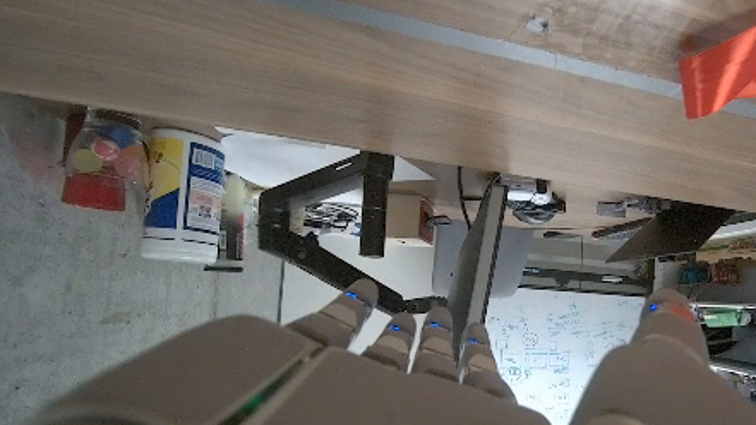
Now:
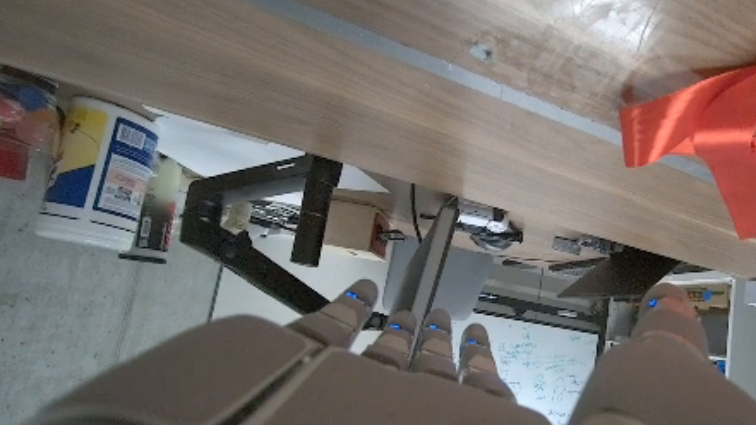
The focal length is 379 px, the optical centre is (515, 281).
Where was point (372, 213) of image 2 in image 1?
[418, 201]
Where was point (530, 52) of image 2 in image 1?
[587, 16]
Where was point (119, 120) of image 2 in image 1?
[192, 145]
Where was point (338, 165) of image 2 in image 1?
[390, 158]
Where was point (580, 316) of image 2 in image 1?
[625, 280]
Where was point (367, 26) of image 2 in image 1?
[428, 19]
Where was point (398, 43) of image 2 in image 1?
[456, 30]
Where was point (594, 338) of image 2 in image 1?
[640, 301]
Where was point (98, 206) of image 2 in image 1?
[187, 225]
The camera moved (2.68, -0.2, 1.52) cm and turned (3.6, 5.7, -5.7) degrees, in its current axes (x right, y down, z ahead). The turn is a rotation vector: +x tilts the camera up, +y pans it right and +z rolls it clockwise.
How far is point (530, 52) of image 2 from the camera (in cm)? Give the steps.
In image 1: (587, 16)
Lens distortion: small, but non-square pixels can throw off triangulation
Depth ~ 24.5 cm
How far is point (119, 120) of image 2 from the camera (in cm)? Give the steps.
In image 1: (192, 145)
Lens distortion: small, but non-square pixels can throw off triangulation
Depth ~ 60.9 cm
